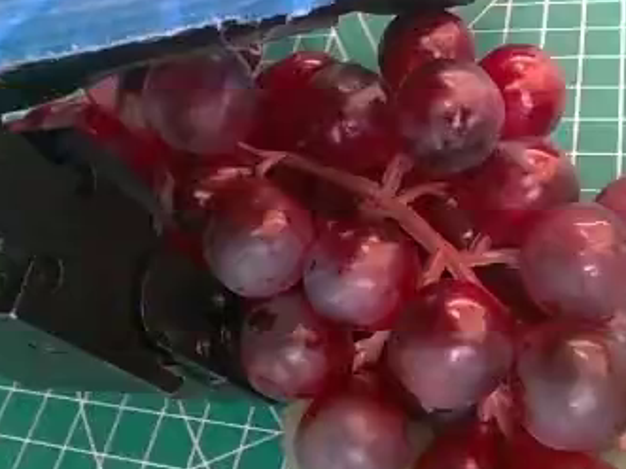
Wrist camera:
In terms of distance from the camera, does pixel (558, 271) exceed pixel (560, 46)? Reply YES or NO.

NO

In terms of distance from the camera, does pixel (322, 237) exceed pixel (108, 416)? Reply YES or NO.

NO

Give the depth of pixel (260, 243) relative to the camera. Report lengths in millimetres. No need to be exact. Leave out the unit.

107

Camera-to-pixel (269, 324) range, in millimetres? No need to be exact. Leave out the unit.

112

depth from camera for pixel (248, 415)
Report lengths in millimetres. No need to be exact. Leave out the unit.

156

Tell me how far it is between pixel (558, 271) and pixel (248, 415). Report lengths in millimetres. No need to be exact. Leave out the unit.

80

What distance is there between pixel (260, 243) and pixel (322, 237), in millimetres? No need to be exact. Leave out the unit.

10

